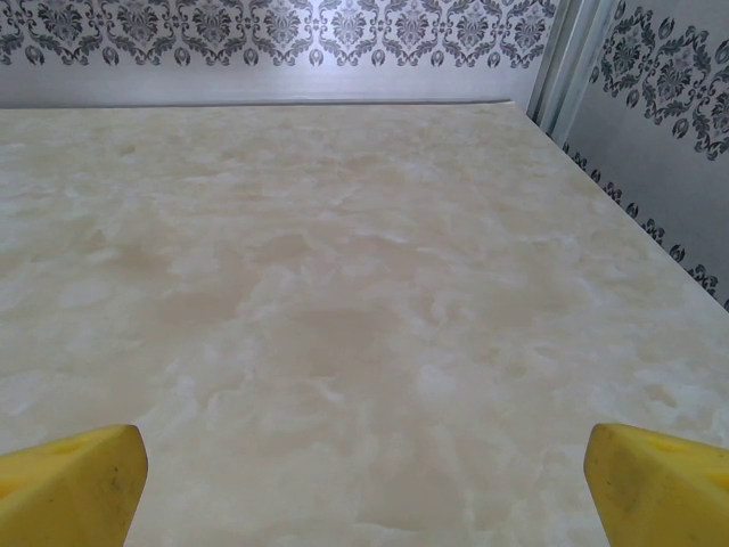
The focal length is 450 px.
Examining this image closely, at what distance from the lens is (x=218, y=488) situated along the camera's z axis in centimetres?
17.0

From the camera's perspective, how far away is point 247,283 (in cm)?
25.2

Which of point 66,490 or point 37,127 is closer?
point 66,490

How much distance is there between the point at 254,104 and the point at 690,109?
372 mm

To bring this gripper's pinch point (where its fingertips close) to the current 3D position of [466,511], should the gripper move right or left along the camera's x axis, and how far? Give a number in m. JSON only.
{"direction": "right", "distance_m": 0.038}

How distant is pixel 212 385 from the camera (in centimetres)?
20.2

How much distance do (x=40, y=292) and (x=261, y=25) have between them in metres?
0.291

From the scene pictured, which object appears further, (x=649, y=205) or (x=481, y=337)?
(x=649, y=205)

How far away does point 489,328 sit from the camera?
238 mm

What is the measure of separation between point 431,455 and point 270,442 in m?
0.067

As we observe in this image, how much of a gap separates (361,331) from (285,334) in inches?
1.53

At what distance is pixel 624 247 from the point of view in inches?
11.80

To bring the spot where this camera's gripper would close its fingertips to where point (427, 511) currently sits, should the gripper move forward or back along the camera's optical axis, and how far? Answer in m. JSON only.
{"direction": "forward", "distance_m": 0.075}

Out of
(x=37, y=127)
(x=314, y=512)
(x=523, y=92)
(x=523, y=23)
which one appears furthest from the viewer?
(x=523, y=92)

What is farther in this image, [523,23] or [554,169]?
[523,23]

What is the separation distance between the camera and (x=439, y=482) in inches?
6.95

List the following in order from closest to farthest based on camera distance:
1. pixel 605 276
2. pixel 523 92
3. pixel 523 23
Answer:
pixel 605 276 → pixel 523 23 → pixel 523 92

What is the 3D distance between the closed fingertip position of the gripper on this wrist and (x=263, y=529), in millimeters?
94

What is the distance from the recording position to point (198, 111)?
41.0 centimetres

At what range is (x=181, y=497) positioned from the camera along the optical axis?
0.166 meters

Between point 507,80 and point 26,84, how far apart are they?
455 millimetres

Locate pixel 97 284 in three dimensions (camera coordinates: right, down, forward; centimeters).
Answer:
(-14.6, 0.3, 24.3)

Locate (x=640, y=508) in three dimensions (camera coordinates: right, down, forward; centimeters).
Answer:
(4.8, 4.0, 7.8)

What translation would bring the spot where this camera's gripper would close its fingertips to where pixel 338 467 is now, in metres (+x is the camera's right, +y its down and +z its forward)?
(-0.011, 0.040, 0.085)

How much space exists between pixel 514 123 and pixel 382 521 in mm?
392

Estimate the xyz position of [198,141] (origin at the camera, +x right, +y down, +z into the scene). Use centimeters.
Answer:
(-13.7, -11.3, 36.9)

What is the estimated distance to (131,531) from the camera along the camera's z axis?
157mm
